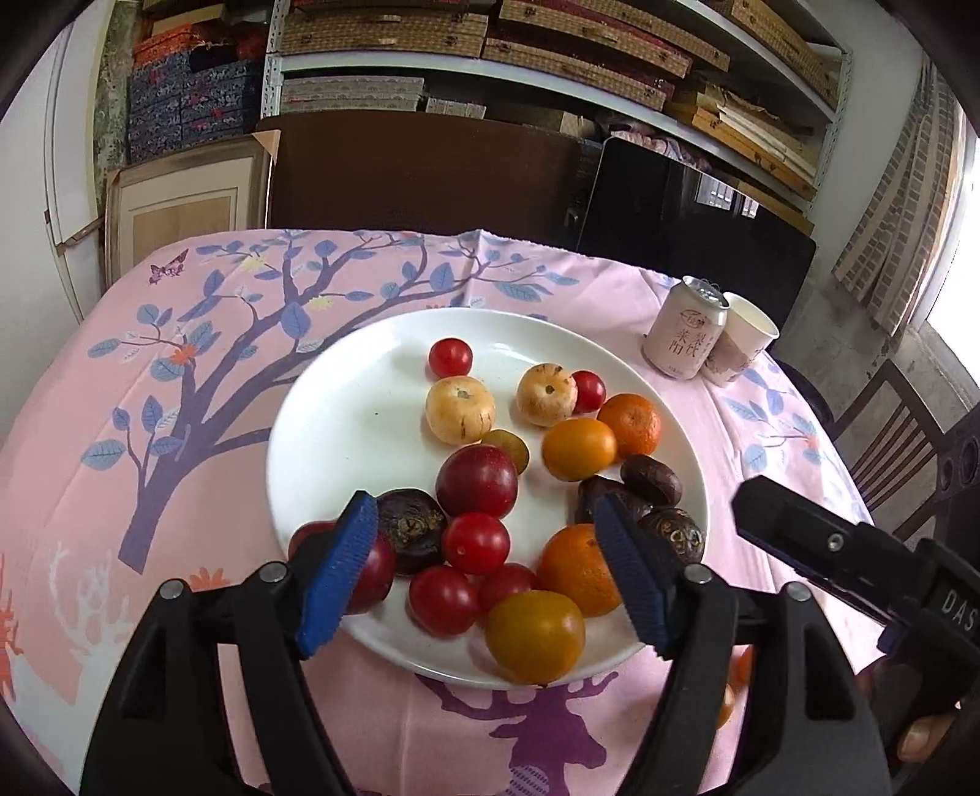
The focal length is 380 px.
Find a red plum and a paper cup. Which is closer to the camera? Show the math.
Red plum: pixel (476, 479), depth ≈ 16.9 cm
Paper cup: pixel (738, 337), depth ≈ 30.5 cm
Depths: 16.9 < 30.5
Closer to the camera: red plum
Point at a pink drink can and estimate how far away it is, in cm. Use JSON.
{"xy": [686, 328], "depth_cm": 30.4}
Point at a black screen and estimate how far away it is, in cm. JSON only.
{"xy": [686, 209], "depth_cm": 85.9}
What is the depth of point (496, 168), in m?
0.858
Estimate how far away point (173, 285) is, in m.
0.297
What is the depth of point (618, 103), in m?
0.759
